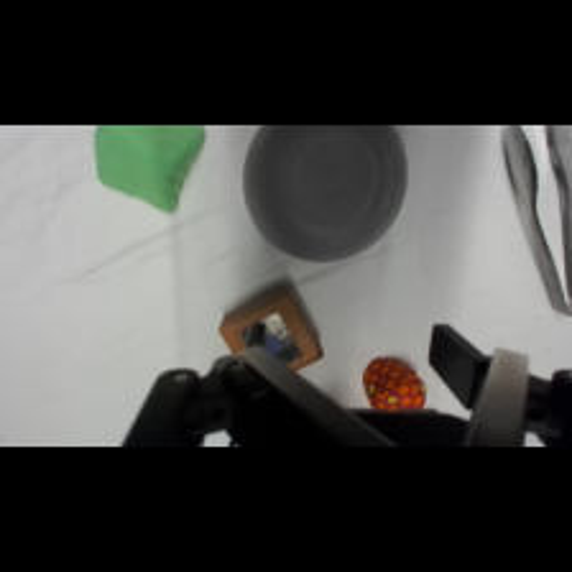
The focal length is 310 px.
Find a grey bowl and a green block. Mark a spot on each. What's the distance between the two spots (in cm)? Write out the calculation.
Grey bowl: pixel (325, 190), depth ≈ 28.0 cm
Green block: pixel (149, 162), depth ≈ 28.9 cm
Gap across the image ≈ 16.7 cm
Depth gap = 28.9 − 28.0 = 0.9 cm
Straight-line distance = √(gap across the image² + depth gap²) = √(16.7² + 0.9²) = 16.7 cm
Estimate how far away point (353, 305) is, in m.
0.378
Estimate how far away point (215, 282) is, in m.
0.367
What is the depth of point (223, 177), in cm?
33.7
